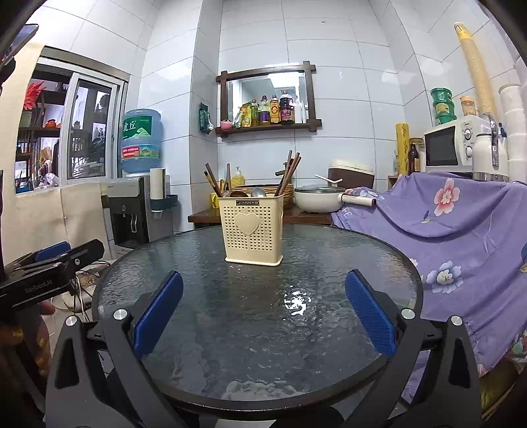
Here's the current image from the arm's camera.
is the basket near <251, 222> thinner than 8cm across
No.
